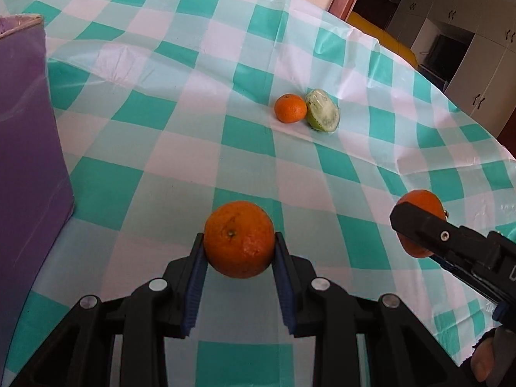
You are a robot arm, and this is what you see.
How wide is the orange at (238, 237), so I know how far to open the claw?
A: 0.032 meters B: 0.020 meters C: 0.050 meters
A
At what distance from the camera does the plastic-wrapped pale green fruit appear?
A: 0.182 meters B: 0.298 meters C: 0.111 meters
B
